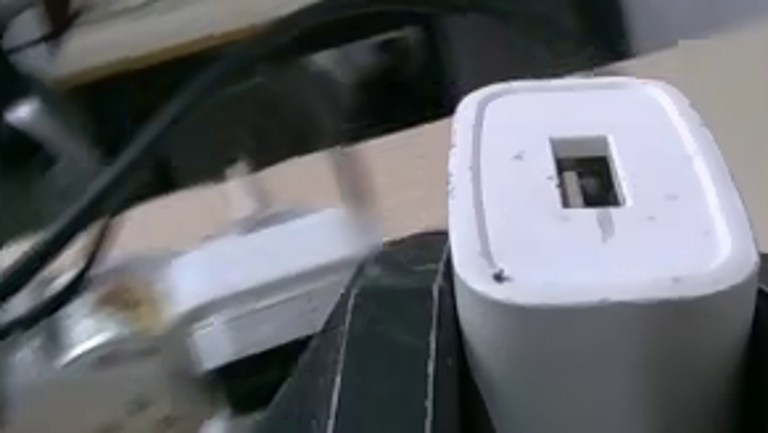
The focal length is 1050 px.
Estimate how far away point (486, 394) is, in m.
0.073
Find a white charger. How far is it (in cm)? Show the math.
Location: (605, 260)
Edges: (484, 399), (737, 399)
Span in pixels = 737 - 484 = 253 px
True span ~ 1.8 cm
Depth = focal length * true span / span in pixels = 1050 * 1.8 / 253 = 7.5 cm
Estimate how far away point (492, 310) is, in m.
0.070
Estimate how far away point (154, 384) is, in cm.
30.0
